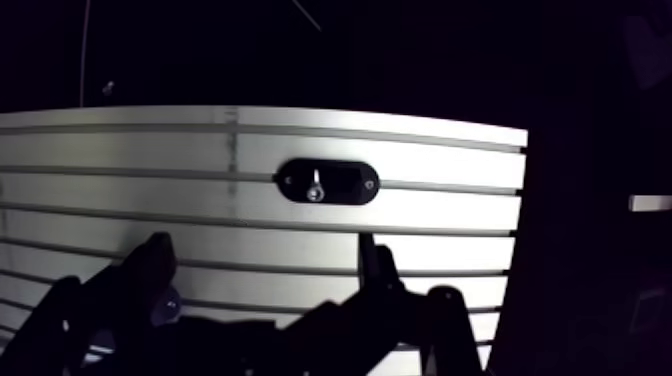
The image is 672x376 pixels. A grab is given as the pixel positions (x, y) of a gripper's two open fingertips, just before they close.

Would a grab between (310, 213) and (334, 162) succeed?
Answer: Yes

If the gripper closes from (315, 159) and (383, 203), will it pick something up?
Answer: No

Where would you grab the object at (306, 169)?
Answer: [[347, 140], [352, 221]]

